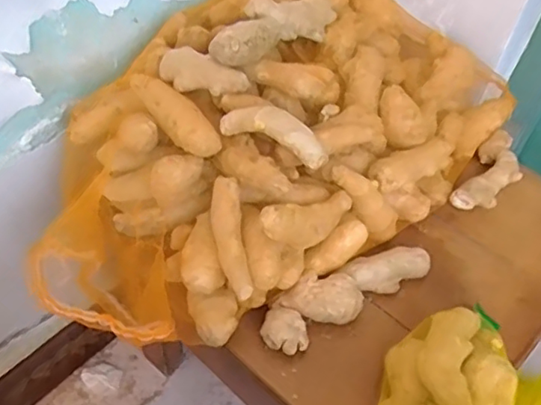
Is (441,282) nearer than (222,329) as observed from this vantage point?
No

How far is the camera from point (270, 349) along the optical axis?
0.463m

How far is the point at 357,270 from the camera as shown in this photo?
0.492m

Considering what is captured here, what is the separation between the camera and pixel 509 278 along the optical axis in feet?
1.706

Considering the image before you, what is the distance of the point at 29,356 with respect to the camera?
74.8 centimetres

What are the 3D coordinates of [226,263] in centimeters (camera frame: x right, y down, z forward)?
(-3.4, 4.7, 44.5)

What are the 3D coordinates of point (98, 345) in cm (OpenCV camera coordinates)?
(-26.4, 22.0, 87.4)

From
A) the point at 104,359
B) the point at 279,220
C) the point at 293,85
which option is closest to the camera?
the point at 279,220

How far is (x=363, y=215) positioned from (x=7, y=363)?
1.676ft

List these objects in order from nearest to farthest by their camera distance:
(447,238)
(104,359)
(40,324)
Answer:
1. (447,238)
2. (40,324)
3. (104,359)

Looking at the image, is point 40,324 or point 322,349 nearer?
point 322,349

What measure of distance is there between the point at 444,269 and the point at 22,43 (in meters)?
0.422

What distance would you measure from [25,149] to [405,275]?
38.4cm

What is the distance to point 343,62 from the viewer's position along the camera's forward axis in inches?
22.03

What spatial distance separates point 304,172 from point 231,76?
0.105 metres

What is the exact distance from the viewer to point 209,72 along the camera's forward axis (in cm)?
48.2

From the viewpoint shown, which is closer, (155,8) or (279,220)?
(279,220)

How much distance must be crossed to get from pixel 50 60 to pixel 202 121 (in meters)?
0.174

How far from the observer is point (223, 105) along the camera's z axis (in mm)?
497

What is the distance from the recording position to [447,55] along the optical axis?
2.001ft

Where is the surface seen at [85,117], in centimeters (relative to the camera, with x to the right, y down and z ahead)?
(-17.2, -7.9, 53.0)

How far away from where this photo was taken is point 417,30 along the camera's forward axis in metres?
0.638

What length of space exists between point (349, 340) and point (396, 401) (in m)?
0.073
